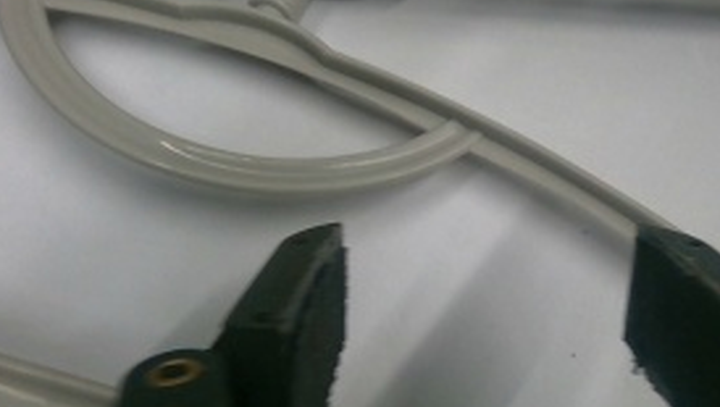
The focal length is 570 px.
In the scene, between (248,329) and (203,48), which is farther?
(203,48)

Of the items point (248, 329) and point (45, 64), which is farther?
point (45, 64)

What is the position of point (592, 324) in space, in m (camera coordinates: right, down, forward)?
(0.058, 0.030, 0.135)

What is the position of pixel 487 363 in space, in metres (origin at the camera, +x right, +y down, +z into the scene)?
(0.030, 0.038, 0.130)

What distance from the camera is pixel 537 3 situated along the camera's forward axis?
0.599 feet

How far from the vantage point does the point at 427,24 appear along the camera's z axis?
0.573 feet

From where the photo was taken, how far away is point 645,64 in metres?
0.175

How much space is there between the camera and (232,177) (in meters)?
0.136

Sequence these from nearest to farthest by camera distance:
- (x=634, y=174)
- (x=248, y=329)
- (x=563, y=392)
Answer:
(x=248, y=329), (x=563, y=392), (x=634, y=174)

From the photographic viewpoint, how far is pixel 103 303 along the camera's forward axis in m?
0.132

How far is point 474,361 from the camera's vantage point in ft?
0.426

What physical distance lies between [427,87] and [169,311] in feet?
0.271

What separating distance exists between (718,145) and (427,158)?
0.094 meters

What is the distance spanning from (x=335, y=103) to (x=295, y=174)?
31 mm

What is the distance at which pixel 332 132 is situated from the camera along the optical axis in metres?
0.155

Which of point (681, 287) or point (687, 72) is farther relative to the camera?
point (687, 72)

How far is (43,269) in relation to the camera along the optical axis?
0.136 meters

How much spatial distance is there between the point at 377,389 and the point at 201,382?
0.068 meters

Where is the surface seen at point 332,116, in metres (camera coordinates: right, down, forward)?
(-0.007, -0.023, 0.157)

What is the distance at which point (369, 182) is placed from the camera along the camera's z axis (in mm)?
140

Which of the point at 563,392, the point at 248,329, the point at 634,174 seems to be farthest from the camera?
the point at 634,174

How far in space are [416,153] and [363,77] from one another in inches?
1.01

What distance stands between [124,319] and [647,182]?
0.456 ft
